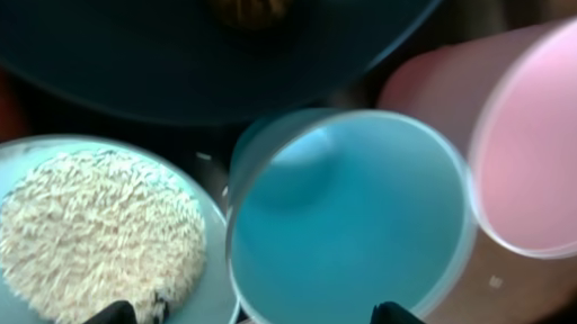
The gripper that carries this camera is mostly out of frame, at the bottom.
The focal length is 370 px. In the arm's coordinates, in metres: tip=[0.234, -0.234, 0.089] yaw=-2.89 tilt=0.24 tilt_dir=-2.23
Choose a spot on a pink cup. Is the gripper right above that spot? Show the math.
Pink cup: at (511, 90)
Spot straight below the gripper: (245, 292)
Gap right in the picture ≈ 0.076 m
Gap up in the picture ≈ 0.058 m
Picture right, in the arm's axes = (cos(yaw), sin(yaw)) = (cos(-2.89), sin(-2.89)) = (-0.969, -0.249)
Picture up, in the arm's axes = (-sin(yaw), cos(yaw)) = (0.249, -0.969)
Move = gap right * picture right + gap up * picture up = 0.076 * (-0.969, -0.249) + 0.058 * (0.249, -0.969) = (-0.059, -0.075) m
Target = tip + move = (0.234, -0.234) + (-0.059, -0.075) = (0.175, -0.309) m
Distance to move = sqrt((-0.059)^2 + (-0.075)^2) = 0.095 m
Lined up (within 0.02 m)? 0.095 >= 0.02, so no
